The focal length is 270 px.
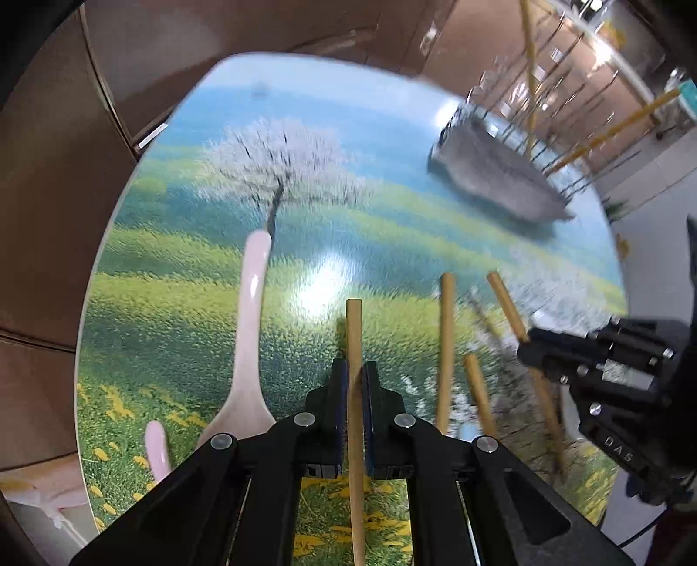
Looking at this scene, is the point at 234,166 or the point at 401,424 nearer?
the point at 401,424

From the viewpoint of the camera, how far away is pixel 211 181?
15.3cm

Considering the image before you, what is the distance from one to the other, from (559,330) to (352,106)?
0.276 metres

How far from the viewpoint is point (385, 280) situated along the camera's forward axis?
0.532 ft

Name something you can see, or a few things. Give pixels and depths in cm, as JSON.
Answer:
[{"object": "chopstick", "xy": [354, 331], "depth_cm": 13.8}, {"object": "pink spoon", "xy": [251, 331], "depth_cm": 13.5}]

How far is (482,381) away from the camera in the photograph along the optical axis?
0.157m

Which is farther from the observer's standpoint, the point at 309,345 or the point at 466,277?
the point at 466,277

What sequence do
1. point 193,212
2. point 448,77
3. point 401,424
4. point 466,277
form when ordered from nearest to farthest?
1. point 401,424
2. point 193,212
3. point 466,277
4. point 448,77

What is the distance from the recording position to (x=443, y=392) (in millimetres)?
150

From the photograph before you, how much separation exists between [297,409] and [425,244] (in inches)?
5.17

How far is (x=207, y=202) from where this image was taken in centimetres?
14.9

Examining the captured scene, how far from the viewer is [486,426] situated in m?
0.151

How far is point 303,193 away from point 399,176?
0.074 metres

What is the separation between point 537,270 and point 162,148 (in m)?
0.335

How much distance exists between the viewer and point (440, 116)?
22.5 centimetres

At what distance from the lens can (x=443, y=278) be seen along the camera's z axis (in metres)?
0.171

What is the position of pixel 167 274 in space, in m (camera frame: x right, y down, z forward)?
(-0.111, -0.013, 0.133)

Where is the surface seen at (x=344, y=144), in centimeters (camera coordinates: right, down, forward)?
(-0.7, -11.7, 18.4)
